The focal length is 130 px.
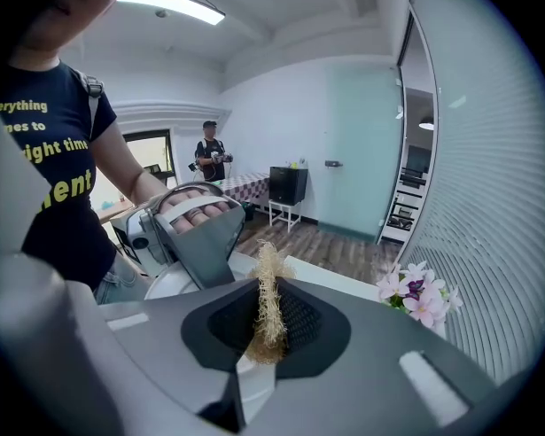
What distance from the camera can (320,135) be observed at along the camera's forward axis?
4.999ft

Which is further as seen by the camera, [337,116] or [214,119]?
[214,119]

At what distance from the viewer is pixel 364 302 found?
0.224 ft

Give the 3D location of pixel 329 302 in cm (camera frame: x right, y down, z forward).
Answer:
(3.3, 4.9, 6.7)

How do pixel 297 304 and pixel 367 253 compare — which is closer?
pixel 297 304

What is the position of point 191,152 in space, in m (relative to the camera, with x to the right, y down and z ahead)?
(-1.624, -1.296, 2.268)

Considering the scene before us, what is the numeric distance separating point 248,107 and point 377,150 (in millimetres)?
2130

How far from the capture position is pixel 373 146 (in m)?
1.23

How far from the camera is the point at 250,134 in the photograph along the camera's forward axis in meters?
2.11

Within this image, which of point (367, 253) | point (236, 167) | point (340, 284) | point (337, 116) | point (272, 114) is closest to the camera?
point (340, 284)

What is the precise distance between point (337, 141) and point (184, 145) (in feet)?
8.66

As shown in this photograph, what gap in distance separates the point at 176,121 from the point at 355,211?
3342mm

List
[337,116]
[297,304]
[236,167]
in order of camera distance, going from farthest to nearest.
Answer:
[236,167] → [337,116] → [297,304]

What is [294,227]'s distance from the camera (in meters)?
2.12

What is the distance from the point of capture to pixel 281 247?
1702 millimetres

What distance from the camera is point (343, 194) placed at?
5.507ft

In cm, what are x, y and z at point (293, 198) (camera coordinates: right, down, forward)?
(28.5, -25.4, 175.9)

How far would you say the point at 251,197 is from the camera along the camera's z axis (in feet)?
5.75

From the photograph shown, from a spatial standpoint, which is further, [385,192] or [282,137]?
[282,137]

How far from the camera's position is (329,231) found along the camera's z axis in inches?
78.91

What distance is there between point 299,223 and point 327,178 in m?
0.86

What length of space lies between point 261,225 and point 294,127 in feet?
5.22

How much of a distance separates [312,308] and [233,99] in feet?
10.23
